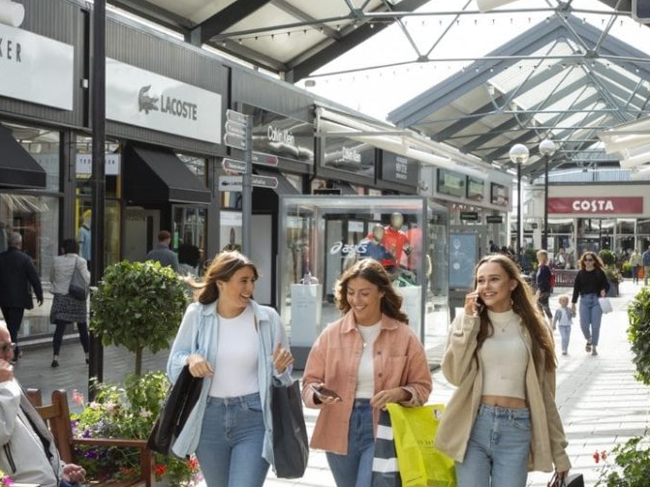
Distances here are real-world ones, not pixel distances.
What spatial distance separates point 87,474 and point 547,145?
28.2 metres

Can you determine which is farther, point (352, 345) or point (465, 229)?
point (465, 229)

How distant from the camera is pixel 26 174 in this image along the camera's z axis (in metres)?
16.8

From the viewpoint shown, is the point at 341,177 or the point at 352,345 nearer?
the point at 352,345

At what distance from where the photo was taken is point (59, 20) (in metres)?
18.8

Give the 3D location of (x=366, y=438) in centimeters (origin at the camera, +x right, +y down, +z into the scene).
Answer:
(19, 88, 559)

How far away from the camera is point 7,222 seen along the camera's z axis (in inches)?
712

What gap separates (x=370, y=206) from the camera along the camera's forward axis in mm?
17145

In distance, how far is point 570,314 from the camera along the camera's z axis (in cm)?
2041

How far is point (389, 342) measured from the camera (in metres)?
5.65

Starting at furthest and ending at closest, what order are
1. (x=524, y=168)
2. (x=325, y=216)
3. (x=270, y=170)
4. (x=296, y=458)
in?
(x=524, y=168), (x=270, y=170), (x=325, y=216), (x=296, y=458)

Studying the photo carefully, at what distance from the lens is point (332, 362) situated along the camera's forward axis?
5.65 m

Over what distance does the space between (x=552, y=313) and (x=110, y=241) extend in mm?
10384

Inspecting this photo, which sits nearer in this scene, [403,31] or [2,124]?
[2,124]

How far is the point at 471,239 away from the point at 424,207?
470 inches

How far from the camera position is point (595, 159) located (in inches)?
2875

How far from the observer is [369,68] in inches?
1256

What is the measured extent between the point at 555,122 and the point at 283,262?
136 ft

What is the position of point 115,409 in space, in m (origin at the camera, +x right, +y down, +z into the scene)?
(-1.20, 0.95, 7.06)

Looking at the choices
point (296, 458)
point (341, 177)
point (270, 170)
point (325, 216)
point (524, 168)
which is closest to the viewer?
point (296, 458)

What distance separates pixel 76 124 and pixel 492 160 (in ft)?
154

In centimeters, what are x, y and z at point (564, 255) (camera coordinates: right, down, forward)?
(1108, 54, 5753)

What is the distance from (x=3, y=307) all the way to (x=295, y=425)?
37.8ft
